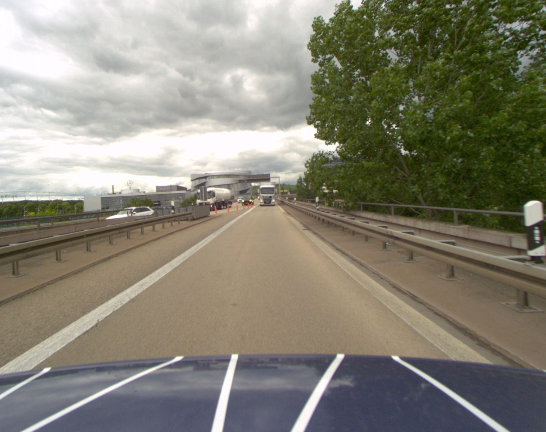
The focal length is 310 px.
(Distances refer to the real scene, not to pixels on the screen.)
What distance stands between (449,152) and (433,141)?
1143 mm

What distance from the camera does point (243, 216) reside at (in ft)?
80.8

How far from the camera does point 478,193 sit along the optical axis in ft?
37.8

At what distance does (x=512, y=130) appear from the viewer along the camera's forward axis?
1007 cm

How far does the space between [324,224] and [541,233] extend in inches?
492

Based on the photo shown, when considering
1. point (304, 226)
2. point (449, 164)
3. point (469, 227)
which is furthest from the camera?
point (304, 226)

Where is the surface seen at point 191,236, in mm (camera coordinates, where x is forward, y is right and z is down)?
(13157, -3590, 858)

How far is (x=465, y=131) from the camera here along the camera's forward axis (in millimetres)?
12402

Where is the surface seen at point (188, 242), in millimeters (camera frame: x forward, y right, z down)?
(11340, -3192, 976)

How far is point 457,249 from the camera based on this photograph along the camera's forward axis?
6.91 meters

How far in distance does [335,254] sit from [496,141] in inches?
224

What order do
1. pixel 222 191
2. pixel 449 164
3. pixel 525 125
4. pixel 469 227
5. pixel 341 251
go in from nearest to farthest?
1. pixel 341 251
2. pixel 525 125
3. pixel 449 164
4. pixel 469 227
5. pixel 222 191

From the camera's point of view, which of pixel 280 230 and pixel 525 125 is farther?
pixel 280 230

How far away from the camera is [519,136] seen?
9.54 metres

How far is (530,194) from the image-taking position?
36.9 feet

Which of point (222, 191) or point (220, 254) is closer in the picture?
point (220, 254)

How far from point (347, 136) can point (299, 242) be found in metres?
4.76

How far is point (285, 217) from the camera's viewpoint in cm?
2255

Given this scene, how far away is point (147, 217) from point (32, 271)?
43.9 feet

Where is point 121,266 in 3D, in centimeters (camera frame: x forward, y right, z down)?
(735, -376, 125)

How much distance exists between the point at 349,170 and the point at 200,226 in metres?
8.69

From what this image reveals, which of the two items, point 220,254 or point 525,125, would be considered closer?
point 220,254

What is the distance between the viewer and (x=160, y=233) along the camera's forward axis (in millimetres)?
13762
